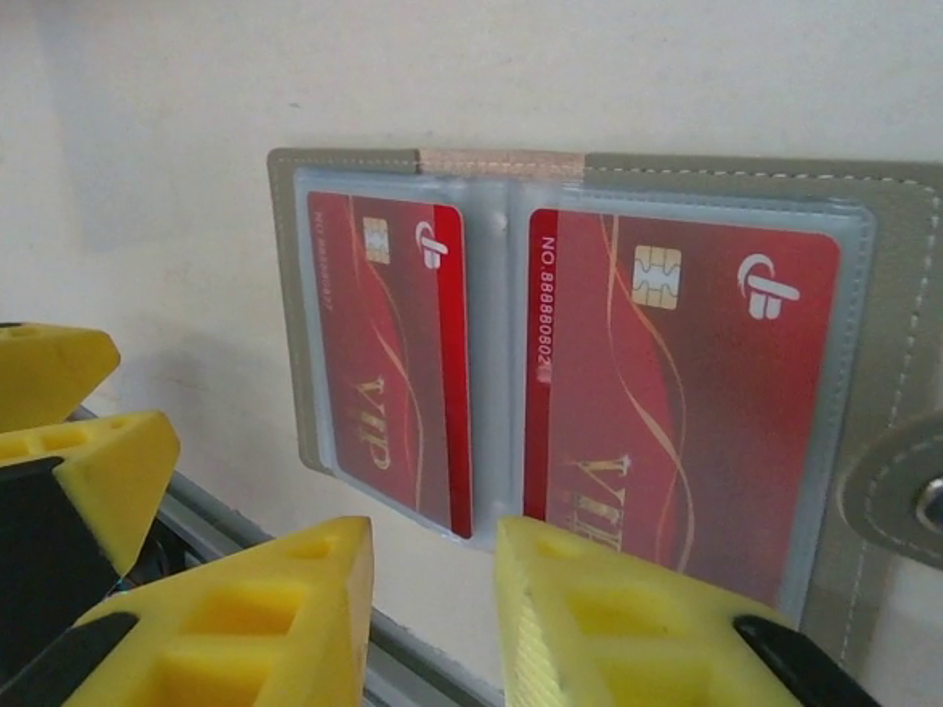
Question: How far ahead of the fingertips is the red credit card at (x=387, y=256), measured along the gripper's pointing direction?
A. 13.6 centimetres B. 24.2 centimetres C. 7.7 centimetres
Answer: C

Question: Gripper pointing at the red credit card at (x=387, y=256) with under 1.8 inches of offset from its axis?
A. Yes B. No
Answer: A

